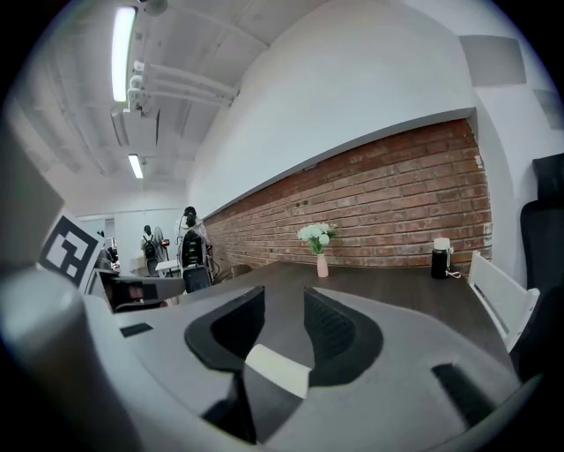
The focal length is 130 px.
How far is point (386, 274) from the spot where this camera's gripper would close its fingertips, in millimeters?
677

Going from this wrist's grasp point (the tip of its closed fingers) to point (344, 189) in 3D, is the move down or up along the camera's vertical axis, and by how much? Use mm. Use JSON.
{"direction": "up", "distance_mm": 241}

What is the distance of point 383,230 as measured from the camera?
59.8 cm

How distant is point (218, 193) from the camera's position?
175.2 centimetres

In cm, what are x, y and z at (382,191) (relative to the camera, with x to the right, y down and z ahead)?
(51.3, -15.6, 58.6)

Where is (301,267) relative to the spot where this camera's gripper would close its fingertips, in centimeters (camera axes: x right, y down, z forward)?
(13.6, 26.3, 78.7)

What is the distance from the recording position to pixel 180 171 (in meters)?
3.431

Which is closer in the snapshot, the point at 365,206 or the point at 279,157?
the point at 365,206

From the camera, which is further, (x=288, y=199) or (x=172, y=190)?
(x=172, y=190)

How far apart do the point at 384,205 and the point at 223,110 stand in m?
2.355

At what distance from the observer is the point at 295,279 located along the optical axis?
0.709 m

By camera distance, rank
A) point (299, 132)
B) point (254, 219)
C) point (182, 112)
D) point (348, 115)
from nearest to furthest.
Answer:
1. point (348, 115)
2. point (299, 132)
3. point (254, 219)
4. point (182, 112)

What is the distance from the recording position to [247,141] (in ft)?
3.757

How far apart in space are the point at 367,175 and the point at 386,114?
320 millimetres

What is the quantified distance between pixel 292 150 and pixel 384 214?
2.174 feet

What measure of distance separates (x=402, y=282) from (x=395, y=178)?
1.595 ft

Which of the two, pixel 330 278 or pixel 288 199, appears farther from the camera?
pixel 288 199

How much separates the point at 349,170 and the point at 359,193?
0.147 m

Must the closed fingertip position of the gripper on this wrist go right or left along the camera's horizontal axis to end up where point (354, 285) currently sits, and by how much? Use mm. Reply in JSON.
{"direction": "right", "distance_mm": 319}

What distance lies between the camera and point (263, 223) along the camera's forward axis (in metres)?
1.291

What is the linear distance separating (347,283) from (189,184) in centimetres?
464.5

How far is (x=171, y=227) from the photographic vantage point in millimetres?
3523

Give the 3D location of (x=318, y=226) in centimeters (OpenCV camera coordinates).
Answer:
(17.1, 2.4, 63.3)

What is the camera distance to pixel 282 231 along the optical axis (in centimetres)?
111.6

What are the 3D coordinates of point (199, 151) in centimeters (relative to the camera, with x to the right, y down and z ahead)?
(-188.3, -157.6, 251.4)

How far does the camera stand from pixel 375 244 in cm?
63.0

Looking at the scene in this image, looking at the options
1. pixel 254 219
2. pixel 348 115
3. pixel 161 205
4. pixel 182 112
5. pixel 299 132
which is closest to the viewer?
pixel 348 115
